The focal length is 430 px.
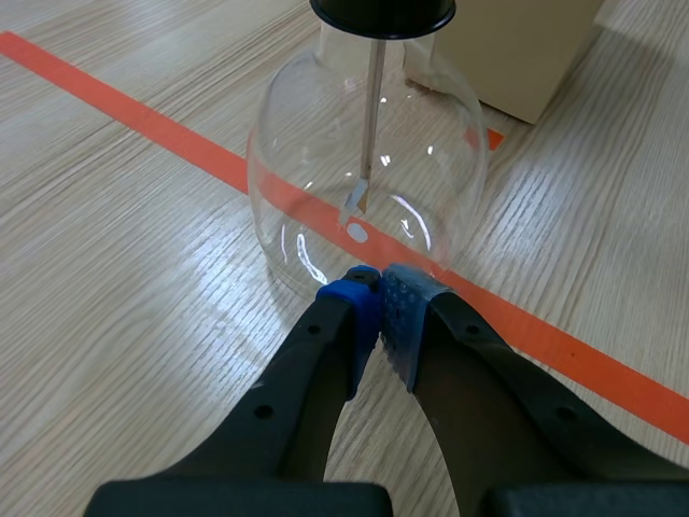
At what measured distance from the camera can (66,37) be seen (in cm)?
29.3

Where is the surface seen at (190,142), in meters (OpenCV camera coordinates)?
(-0.091, -0.072, 0.243)

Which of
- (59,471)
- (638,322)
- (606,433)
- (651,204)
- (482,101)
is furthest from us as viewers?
(482,101)

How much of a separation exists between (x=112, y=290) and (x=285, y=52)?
0.678 ft

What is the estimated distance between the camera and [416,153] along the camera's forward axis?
0.456 ft

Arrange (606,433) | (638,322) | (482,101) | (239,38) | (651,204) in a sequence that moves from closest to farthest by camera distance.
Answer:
(606,433) → (638,322) → (651,204) → (482,101) → (239,38)

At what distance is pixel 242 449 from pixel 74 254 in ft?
0.59

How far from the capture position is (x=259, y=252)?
8.07 inches

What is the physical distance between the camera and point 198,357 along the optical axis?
175 mm

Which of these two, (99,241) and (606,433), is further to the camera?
(99,241)

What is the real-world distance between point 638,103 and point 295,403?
0.34 meters

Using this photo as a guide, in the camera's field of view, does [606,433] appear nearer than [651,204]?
Yes

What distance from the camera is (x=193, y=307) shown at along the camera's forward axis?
18.7 centimetres

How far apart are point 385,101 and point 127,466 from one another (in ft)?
0.50

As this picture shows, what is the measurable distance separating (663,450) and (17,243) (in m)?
0.29

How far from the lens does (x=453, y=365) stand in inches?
3.56

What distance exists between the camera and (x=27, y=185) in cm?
21.7

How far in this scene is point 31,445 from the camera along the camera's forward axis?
15.2cm

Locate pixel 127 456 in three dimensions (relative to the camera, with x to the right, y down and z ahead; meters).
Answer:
(-0.081, 0.069, 0.153)

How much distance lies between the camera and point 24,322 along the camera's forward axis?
17.7 cm

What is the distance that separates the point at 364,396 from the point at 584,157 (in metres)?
0.20

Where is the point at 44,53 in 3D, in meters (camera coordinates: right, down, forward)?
(-0.204, -0.144, 0.281)
